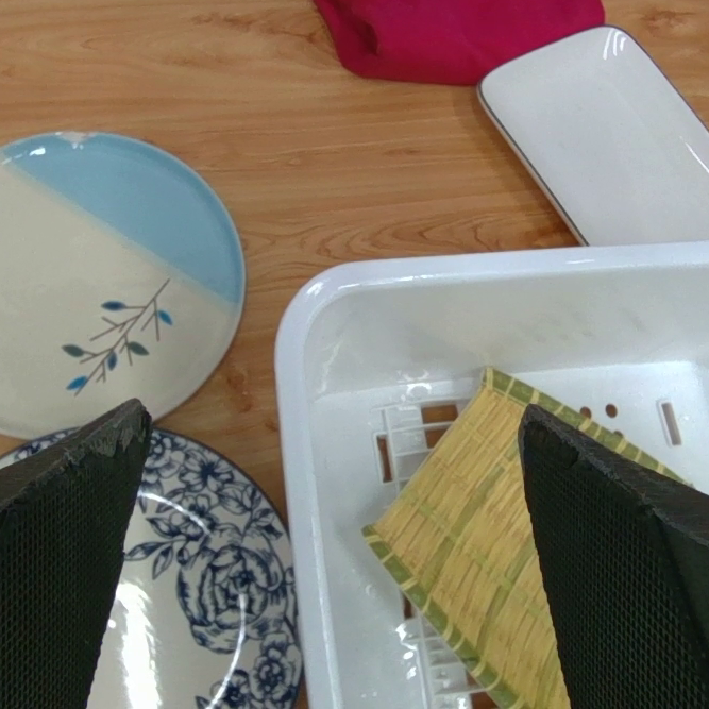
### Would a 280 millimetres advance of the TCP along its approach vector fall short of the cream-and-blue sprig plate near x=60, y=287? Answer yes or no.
No.

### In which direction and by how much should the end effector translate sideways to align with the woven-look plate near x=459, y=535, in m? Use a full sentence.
The left-right offset of the woven-look plate near x=459, y=535 with respect to the end effector is 0.070 metres to the right.

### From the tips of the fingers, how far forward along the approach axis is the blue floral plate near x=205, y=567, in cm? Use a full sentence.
Along the gripper's pointing direction, the blue floral plate near x=205, y=567 lies ahead of the fingertips by 6.7 centimetres.

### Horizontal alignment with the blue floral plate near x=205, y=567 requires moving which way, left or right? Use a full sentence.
With respect to the fingers, the blue floral plate near x=205, y=567 is located on the left.

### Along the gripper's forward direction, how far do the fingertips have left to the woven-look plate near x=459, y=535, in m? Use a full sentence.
The woven-look plate near x=459, y=535 lies ahead of the gripper tips, along the gripper axis, by 0.081 metres.

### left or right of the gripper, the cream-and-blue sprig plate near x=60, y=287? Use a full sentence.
With the gripper as reference, the cream-and-blue sprig plate near x=60, y=287 sits to the left.

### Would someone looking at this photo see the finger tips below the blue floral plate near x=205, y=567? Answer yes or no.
No.

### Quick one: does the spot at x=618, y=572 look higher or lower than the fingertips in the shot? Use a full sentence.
In the shot, the spot at x=618, y=572 appears lower than the fingertips.

